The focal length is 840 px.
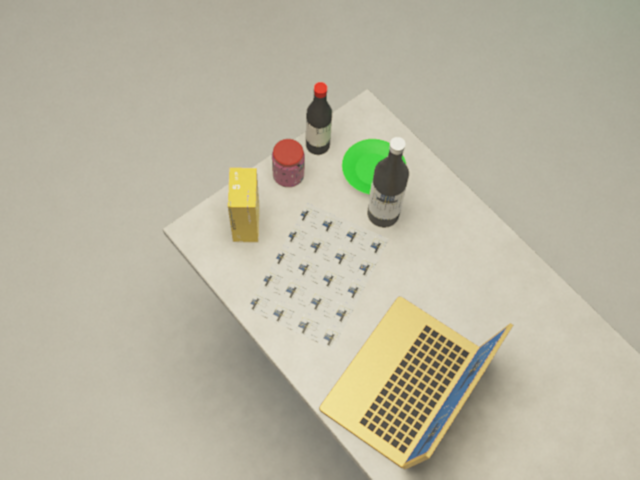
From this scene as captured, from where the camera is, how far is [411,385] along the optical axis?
1764 mm

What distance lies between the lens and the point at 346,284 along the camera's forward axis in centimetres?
187.4

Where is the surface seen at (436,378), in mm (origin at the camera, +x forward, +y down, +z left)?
(1772, 292, -246)

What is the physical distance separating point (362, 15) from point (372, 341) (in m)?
1.70

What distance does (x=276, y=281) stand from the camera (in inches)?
73.70

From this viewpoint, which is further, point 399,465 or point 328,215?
point 328,215

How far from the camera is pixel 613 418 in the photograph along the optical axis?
1.76 meters

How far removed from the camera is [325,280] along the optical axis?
1.88 meters

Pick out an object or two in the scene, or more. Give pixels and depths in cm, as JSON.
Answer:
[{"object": "jar", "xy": [288, 163], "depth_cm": 188.3}, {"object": "bottle", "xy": [388, 186], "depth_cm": 176.9}]

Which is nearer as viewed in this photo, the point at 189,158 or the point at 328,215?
the point at 328,215

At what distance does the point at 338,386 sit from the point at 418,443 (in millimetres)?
202

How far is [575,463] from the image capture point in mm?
1716

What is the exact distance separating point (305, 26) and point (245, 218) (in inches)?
58.96

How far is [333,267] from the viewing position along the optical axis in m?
1.89

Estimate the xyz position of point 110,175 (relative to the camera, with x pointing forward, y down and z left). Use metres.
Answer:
(2.803, -0.215, 0.699)

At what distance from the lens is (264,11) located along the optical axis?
312.7cm

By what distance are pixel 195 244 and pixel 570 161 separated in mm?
1525
